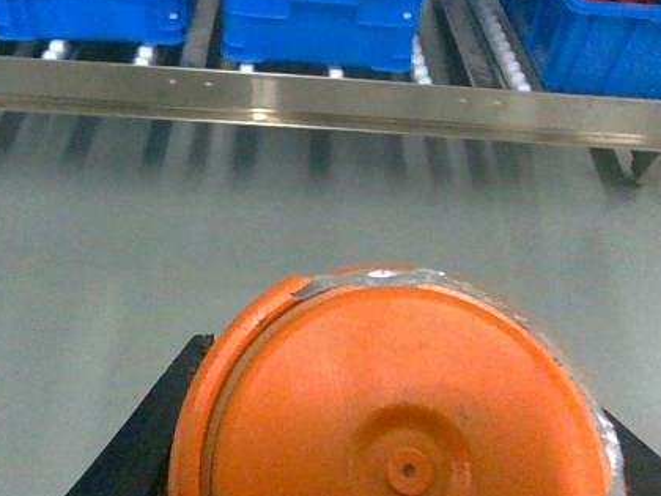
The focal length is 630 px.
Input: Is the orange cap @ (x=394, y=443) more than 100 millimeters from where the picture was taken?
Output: No.
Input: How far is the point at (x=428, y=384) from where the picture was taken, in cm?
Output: It's about 6.7 centimeters away.
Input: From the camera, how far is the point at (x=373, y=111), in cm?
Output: Close to 103.7 centimeters.
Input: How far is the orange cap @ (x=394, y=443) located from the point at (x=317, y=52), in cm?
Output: About 102.6 centimeters apart.
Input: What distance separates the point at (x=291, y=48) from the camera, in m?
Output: About 1.021 meters.
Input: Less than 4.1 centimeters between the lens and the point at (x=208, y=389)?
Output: No.
